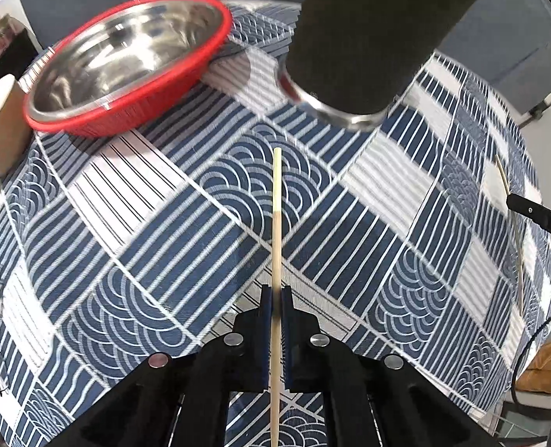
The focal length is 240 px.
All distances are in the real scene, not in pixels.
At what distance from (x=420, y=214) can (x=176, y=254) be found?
0.195m

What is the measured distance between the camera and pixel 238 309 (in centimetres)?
13.9

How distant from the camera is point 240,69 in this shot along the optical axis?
18.8cm

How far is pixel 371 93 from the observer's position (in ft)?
0.513

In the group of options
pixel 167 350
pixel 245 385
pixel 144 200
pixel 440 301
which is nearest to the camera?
pixel 245 385

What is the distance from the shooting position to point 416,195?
186mm

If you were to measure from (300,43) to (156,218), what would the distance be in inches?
6.53

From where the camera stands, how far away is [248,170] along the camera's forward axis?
0.535 ft

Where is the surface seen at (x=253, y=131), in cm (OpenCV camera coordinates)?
(-1.6, -6.9, 17.1)

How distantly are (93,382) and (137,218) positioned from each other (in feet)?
0.411

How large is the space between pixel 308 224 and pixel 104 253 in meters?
0.141

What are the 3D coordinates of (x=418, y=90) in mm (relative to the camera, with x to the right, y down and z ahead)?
(184, -174, 236)

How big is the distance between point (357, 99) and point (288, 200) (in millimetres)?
100

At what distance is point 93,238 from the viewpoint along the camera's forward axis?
5.18 inches

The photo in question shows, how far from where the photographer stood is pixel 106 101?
93 mm

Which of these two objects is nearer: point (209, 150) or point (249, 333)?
point (249, 333)

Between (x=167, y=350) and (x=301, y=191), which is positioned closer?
(x=167, y=350)

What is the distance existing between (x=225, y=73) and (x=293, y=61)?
6.1cm

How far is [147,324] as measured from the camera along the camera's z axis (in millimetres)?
125

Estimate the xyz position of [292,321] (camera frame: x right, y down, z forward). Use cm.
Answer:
(0.7, 3.9, 9.0)

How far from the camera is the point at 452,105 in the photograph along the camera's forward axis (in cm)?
25.0

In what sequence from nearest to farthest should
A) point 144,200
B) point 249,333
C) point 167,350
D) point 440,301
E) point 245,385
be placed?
point 245,385 → point 249,333 → point 167,350 → point 144,200 → point 440,301

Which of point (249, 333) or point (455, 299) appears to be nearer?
point (249, 333)
